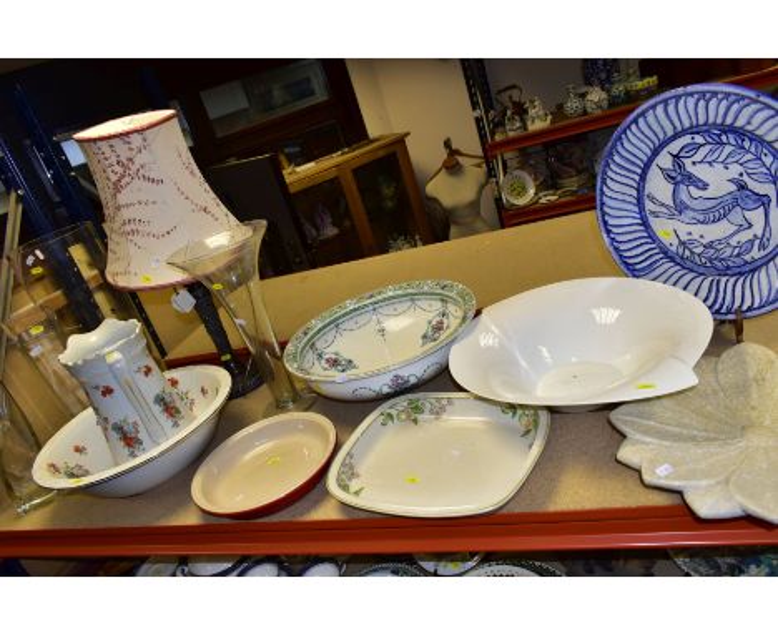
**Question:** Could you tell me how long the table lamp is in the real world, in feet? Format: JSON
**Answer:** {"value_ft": 1.8}

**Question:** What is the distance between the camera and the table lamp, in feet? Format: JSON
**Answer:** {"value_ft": 5.4}

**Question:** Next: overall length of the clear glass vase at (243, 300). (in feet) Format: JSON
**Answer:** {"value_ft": 1.1}

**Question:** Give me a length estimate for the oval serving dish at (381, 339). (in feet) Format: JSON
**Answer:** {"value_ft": 1.2}

